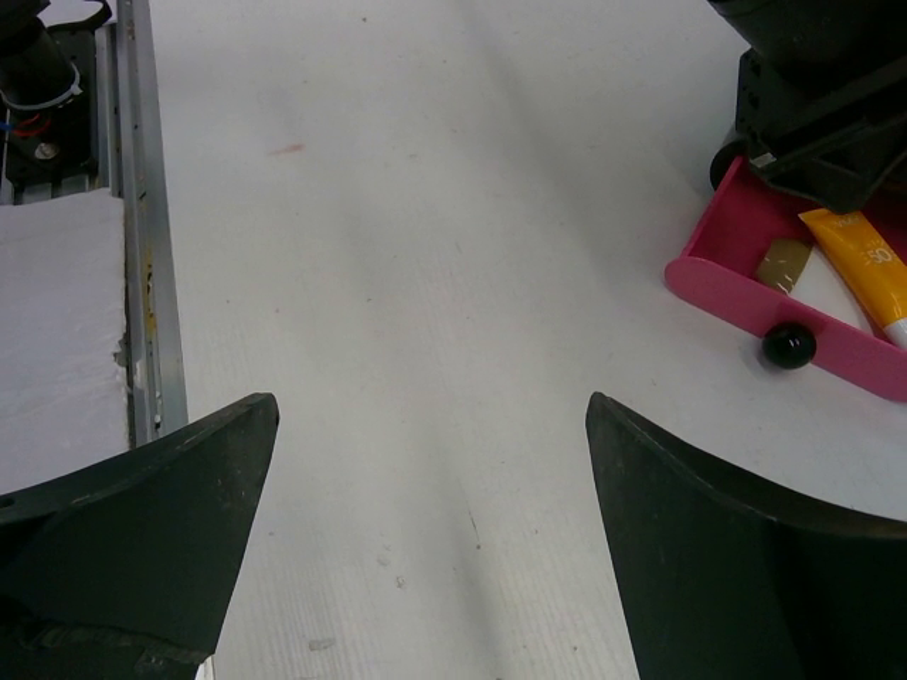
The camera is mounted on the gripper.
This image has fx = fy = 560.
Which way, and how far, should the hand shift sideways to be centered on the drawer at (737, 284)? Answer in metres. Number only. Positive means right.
+0.185
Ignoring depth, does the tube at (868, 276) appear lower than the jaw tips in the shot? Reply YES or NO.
NO
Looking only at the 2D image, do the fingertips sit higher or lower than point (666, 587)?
higher
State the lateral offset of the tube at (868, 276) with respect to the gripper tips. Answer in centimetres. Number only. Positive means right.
+26.2
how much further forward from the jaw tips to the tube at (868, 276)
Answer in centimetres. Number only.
17.0
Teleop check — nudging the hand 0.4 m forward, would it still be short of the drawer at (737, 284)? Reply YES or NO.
NO
